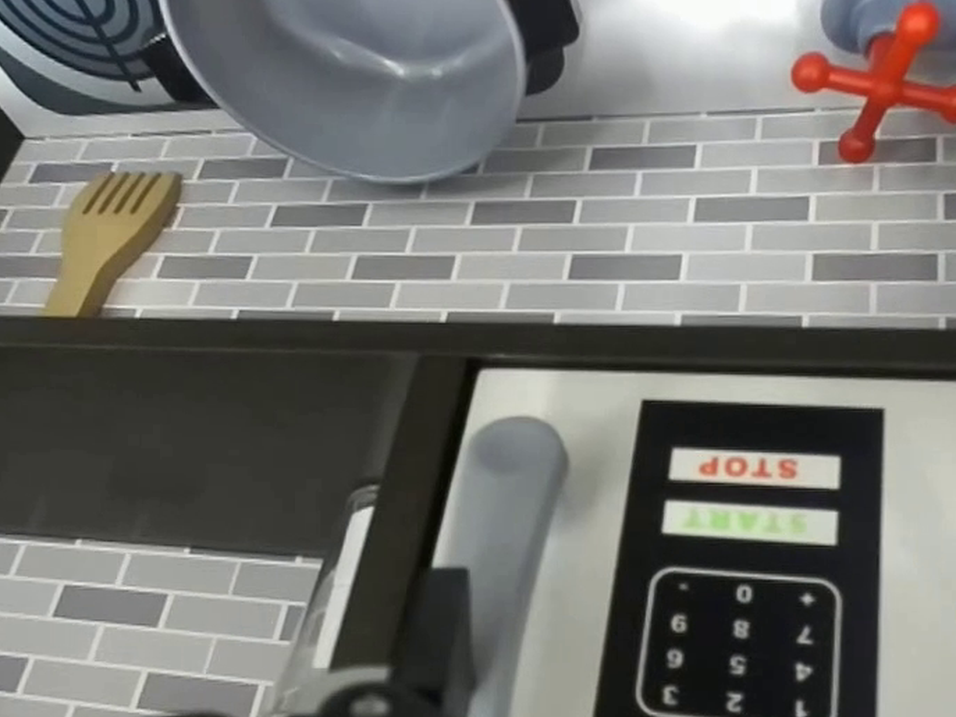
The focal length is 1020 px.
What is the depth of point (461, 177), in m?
0.430
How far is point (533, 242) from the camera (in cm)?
40.6
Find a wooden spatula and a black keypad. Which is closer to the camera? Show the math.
Wooden spatula: pixel (125, 202), depth: about 45.7 cm
Black keypad: pixel (738, 668), depth: about 18.1 cm
Depths: 18.1 < 45.7
Closer: black keypad
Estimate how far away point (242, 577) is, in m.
0.357
